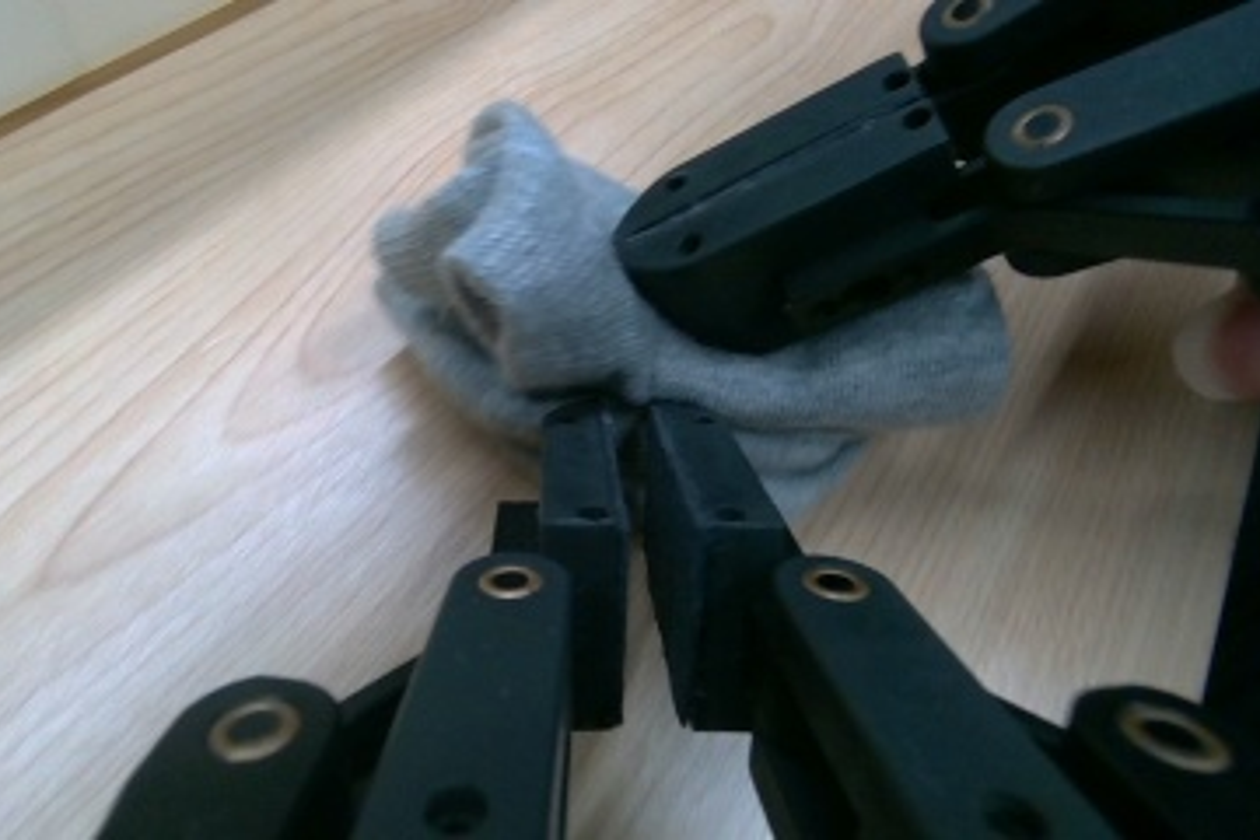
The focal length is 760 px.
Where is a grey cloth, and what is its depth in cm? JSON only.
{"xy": [519, 309], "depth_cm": 8.0}
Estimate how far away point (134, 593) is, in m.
0.10
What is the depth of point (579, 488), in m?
0.07
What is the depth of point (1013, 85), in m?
0.09
